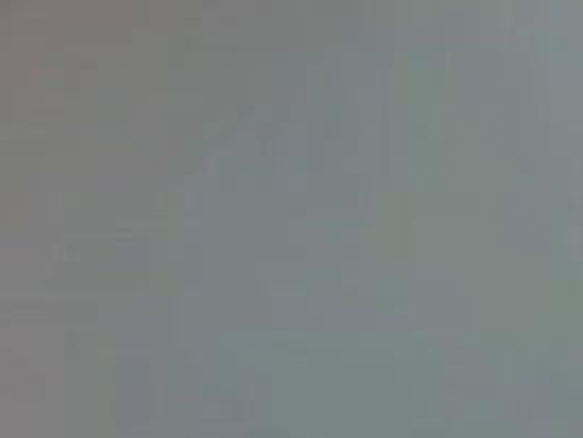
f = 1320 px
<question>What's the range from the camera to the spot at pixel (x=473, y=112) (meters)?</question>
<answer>Approx. 0.220 m</answer>
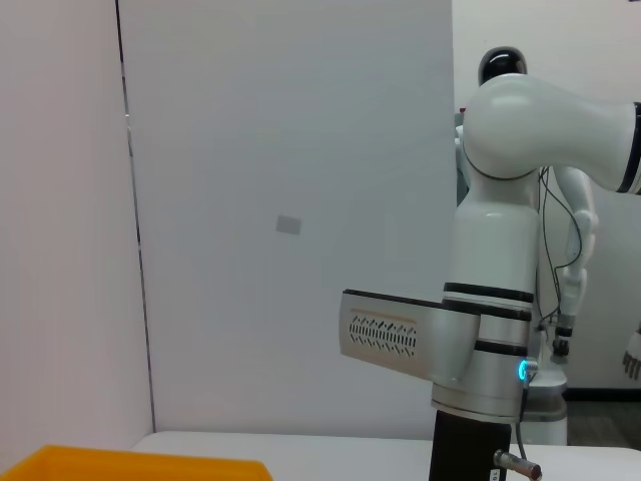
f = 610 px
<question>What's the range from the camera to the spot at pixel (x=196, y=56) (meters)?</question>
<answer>Approx. 0.735 m</answer>
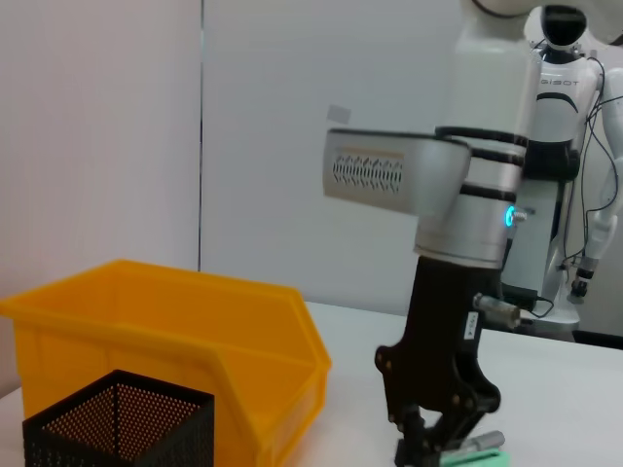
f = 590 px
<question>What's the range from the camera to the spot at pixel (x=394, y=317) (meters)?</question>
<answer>Approx. 0.789 m</answer>
